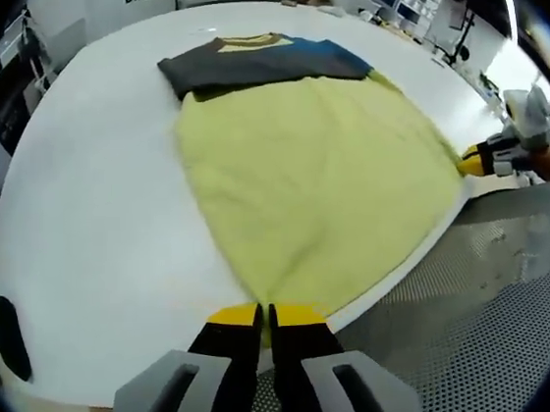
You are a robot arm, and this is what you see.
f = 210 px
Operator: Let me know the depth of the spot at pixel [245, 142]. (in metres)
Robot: Its depth is about 0.151m.
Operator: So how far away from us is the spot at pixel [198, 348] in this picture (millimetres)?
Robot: About 62mm.
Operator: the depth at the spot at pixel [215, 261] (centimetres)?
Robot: Approximately 11.4cm.
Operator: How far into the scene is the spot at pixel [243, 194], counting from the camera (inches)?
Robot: The depth is 5.2in.
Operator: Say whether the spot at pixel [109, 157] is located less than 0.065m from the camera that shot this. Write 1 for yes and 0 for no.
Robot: 0
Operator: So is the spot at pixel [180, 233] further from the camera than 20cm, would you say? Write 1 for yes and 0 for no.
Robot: 0
